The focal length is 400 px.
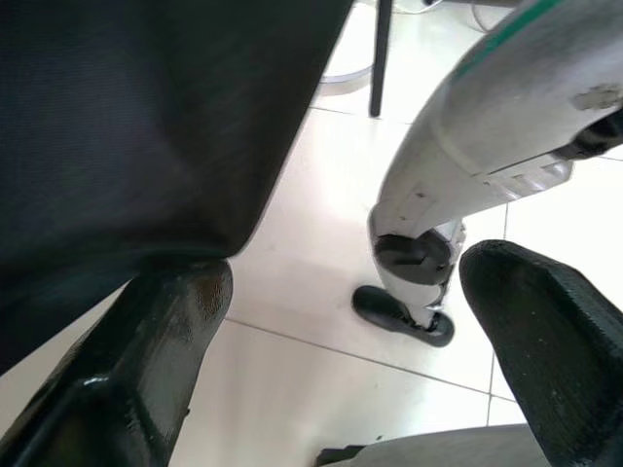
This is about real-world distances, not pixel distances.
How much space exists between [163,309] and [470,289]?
75 mm

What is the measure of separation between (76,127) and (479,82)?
0.205m

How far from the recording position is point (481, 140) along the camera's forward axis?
0.231m

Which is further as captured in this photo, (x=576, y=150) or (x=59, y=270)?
(x=576, y=150)

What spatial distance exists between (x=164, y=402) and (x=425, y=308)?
1.669 ft

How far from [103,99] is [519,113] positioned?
0.647 feet

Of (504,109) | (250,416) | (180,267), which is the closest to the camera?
(180,267)

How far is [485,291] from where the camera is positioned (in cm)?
9.6

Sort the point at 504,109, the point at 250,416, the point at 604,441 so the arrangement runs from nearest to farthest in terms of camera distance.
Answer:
1. the point at 604,441
2. the point at 504,109
3. the point at 250,416

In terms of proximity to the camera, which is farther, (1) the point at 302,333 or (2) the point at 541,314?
(1) the point at 302,333

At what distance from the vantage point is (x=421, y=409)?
62.6cm

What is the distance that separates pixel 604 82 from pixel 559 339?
0.156m

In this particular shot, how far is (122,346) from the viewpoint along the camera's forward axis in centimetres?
6.1

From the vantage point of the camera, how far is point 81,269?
8.8 centimetres

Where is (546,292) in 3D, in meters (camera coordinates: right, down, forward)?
(0.043, 0.011, 0.073)

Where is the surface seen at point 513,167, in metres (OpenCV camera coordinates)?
(0.119, -0.039, 0.235)

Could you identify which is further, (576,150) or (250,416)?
(250,416)

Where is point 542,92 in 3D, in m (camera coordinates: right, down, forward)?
(0.109, -0.067, 0.188)

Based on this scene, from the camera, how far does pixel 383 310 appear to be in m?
0.665

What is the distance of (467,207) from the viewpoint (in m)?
0.291

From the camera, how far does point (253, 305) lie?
28.80 inches

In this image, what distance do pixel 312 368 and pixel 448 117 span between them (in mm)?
534

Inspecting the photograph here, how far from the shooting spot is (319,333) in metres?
0.702
